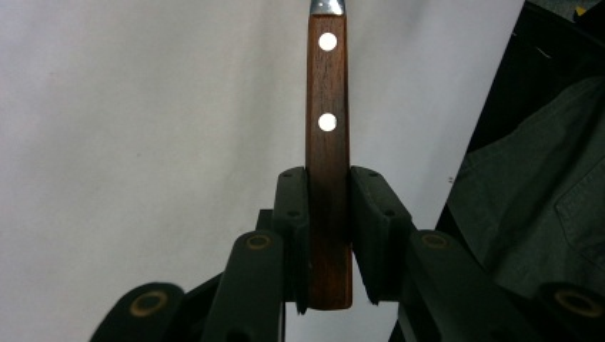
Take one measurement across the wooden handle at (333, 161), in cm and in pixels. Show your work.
Real size ≈ 1.2 cm
Edge pixels: (306, 162), (348, 161)
Size in pixels = √((348 − 306)² + (162 − 161)²) = 42 px
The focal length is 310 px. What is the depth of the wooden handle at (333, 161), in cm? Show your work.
Depth = focal length × real size ÷ size in pixels = 310 × 1.2 ÷ 42 = 8.9 cm
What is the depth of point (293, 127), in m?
0.146
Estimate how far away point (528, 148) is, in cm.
21.6
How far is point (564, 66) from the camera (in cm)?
22.1
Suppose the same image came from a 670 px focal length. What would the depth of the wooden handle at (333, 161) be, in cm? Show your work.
Depth = focal length × real size ÷ size in pixels = 670 × 1.2 ÷ 42 = 19.1 cm
